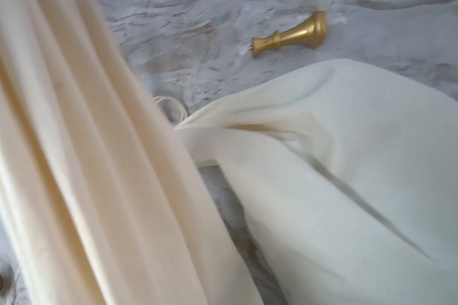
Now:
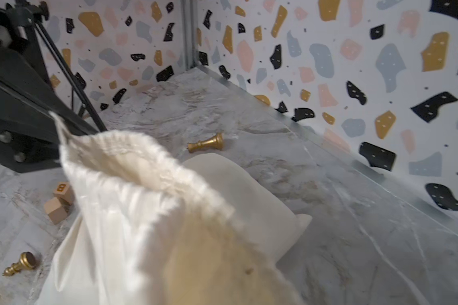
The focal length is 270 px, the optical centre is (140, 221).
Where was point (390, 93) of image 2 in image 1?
out of view
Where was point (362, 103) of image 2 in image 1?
out of view
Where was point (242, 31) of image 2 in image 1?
out of view
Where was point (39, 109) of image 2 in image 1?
moved
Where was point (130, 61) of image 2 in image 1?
out of view
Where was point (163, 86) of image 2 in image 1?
out of view
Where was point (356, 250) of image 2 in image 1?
out of view
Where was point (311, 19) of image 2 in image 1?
out of view
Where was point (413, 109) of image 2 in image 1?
out of view
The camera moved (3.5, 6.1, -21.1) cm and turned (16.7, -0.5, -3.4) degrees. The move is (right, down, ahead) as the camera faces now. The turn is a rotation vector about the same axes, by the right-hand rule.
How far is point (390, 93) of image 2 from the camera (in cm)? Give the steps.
In image 1: out of view, so can't triangulate
Depth by eye ≈ 38.7 cm
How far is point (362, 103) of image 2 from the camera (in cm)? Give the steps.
In image 1: out of view, so can't triangulate
Depth by eye ≈ 42.6 cm
